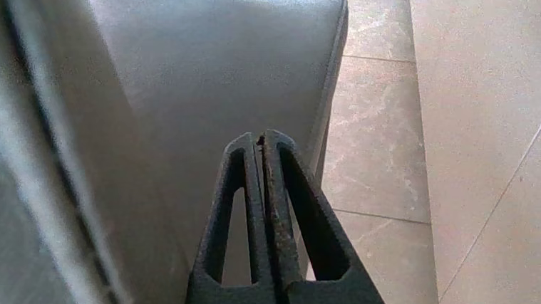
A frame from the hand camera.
[request] Determine the distance from the spot at (381, 73) to the spot at (366, 4). Answer in centimeters.
[reply] 43.0 cm
[request] Who's farther from the camera here, the spot at (420, 256) or the spot at (381, 73)?
[reply] the spot at (381, 73)
[request] what is distance of the spot at (364, 218) to the camera
Answer in centimeters.
[reply] 98.6 cm
[request] How far does the camera sit from the spot at (339, 161) in centimeters?
[reply] 110.8 cm
[request] Compare the spot at (366, 4) with the spot at (375, 260): which one is closer to the camera?
[reply] the spot at (375, 260)
[request] The spot at (402, 90) is how far from the camera in centimeters?
[reply] 131.7 cm
